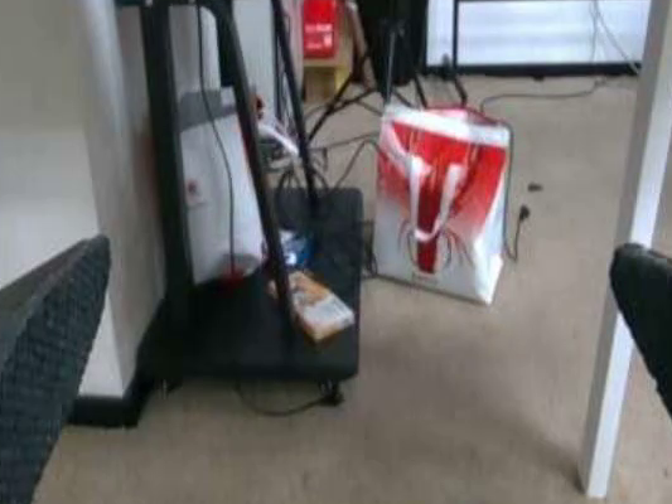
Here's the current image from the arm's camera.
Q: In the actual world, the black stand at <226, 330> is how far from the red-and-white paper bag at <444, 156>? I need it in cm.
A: 53.4
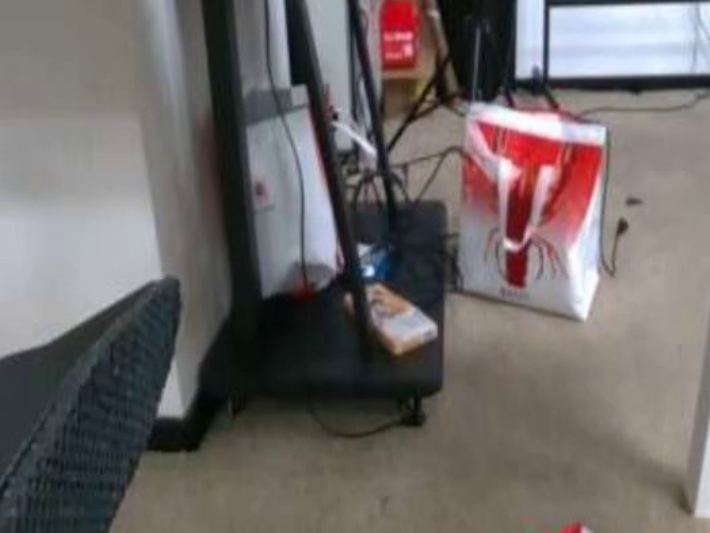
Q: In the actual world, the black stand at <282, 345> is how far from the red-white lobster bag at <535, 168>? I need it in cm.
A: 54.6
